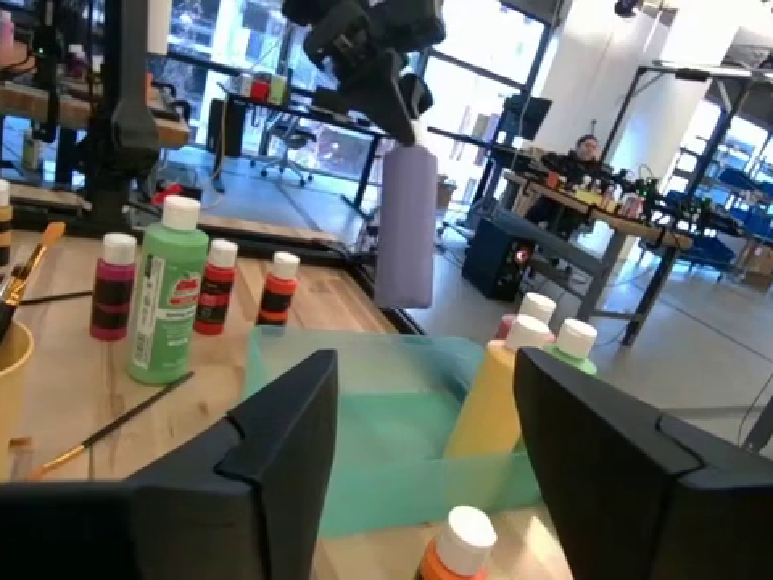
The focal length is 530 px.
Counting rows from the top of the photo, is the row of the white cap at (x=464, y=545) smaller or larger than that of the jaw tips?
larger
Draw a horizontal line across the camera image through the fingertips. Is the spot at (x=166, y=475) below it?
yes
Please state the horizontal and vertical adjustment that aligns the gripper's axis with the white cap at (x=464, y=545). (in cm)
2.7 centimeters to the right and 15.7 centimeters down
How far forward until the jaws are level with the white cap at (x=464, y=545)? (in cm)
10.1 centimeters
